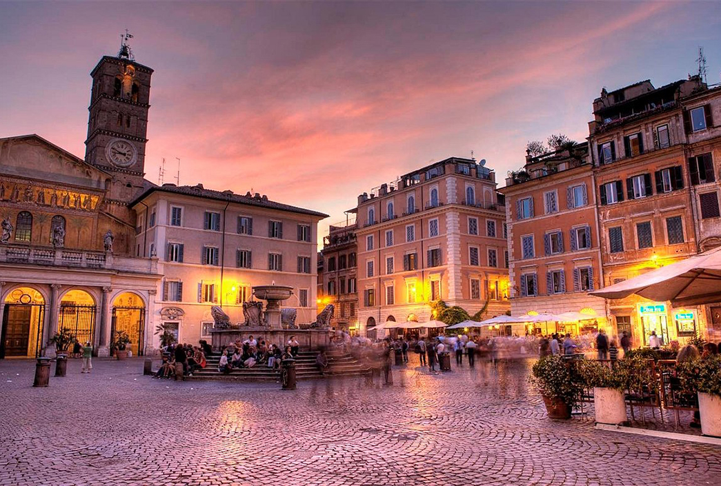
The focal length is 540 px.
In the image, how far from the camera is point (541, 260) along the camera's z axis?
39.2 metres

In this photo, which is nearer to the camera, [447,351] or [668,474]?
[668,474]

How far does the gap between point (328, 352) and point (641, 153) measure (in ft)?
81.0

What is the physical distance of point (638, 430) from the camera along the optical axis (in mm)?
8195

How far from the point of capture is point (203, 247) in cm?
4184

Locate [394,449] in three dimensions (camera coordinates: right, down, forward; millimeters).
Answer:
(477, 2852, 7398)

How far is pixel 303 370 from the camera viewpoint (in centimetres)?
1948

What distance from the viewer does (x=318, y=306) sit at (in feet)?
201

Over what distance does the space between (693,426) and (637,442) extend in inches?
60.8

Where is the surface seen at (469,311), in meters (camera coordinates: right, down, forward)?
(9.03, 5.66, 44.31)

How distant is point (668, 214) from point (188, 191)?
3367 centimetres

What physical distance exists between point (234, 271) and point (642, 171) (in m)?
30.2

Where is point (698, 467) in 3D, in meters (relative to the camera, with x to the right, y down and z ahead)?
(3.91, 2.59, 6.19)

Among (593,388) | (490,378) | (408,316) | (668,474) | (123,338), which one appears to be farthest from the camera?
(408,316)

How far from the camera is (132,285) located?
36.5 metres

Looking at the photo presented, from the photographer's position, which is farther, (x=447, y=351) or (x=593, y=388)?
(x=447, y=351)

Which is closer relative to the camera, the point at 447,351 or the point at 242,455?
the point at 242,455

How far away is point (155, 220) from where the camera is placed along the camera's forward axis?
40.7 metres

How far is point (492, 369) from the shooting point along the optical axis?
74.5 ft

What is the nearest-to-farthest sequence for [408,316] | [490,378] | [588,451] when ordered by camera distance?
[588,451] < [490,378] < [408,316]

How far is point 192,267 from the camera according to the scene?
40.9 m

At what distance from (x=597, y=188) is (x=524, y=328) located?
11828mm

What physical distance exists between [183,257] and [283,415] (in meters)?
32.3
